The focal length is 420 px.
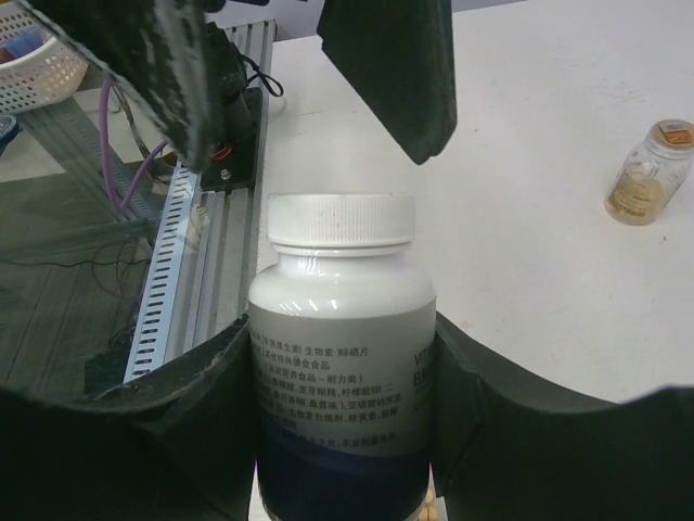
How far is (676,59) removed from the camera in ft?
1.81

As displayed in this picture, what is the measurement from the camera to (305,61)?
66.6cm

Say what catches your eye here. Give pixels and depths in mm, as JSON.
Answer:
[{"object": "white pill bottle", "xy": [342, 359], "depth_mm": 94}]

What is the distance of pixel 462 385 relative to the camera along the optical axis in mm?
89

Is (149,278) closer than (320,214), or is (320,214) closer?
(320,214)

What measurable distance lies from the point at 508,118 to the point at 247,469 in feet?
1.75

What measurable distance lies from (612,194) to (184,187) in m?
0.49

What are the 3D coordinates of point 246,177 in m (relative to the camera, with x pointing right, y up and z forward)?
(-0.127, 0.107, 0.527)

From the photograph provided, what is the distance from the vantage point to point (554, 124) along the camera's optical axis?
51.4cm

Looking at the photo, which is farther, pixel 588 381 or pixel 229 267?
pixel 229 267

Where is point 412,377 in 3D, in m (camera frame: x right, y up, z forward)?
(0.015, -0.027, 0.102)

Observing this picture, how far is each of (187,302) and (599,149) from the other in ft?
1.61

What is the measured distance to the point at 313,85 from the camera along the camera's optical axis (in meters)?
0.63

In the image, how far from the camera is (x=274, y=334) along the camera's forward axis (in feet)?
0.32

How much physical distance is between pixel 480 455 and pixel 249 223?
448mm

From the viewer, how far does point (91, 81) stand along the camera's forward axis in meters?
0.73

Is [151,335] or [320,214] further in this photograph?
[151,335]

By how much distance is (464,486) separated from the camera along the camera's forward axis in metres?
0.09
